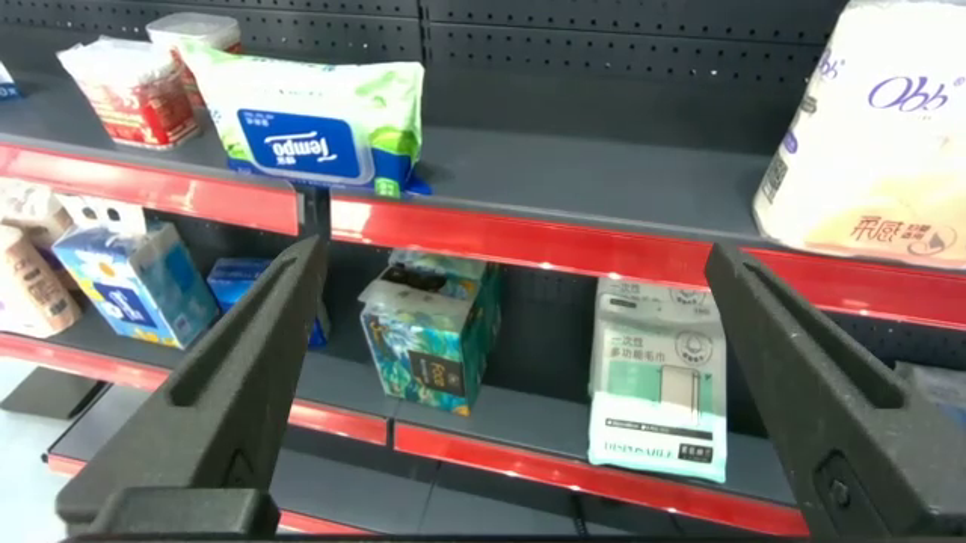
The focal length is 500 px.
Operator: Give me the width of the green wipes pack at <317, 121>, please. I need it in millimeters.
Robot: 91 millimeters
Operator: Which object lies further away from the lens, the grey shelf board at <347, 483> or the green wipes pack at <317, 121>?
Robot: the grey shelf board
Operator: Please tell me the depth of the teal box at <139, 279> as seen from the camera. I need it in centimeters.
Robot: 64 centimeters
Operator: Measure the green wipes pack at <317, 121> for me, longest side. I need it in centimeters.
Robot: 16 centimeters
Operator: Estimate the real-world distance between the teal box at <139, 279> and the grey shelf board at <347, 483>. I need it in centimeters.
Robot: 51 centimeters
